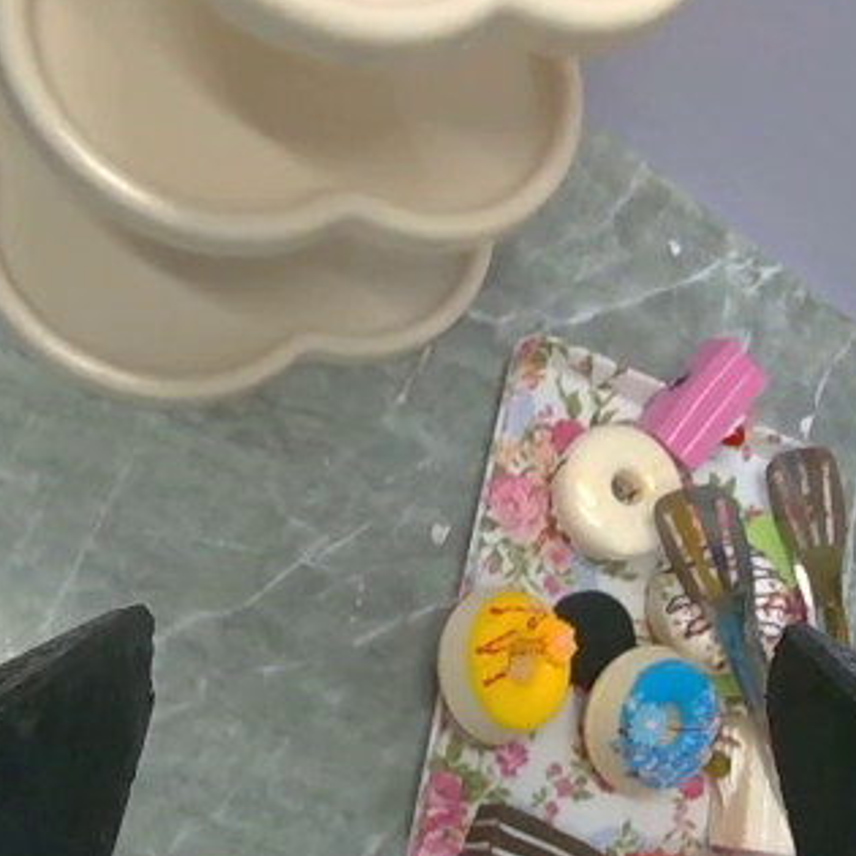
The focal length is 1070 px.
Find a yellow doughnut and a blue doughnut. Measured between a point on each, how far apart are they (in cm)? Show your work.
Yellow doughnut: at (506, 653), depth ≈ 46.7 cm
Blue doughnut: at (669, 724), depth ≈ 50.3 cm
Offset in the image plane ≈ 8.6 cm
Depth offset = 50.3 - 46.7 = 3.6 cm
Distance = √(offset in the image plane² + depth offset²) = √(8.6² + 3.6²) = 9.3 cm
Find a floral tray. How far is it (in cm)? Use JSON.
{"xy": [566, 389], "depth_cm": 56.2}
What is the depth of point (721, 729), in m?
0.534
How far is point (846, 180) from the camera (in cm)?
59.6
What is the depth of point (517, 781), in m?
0.497
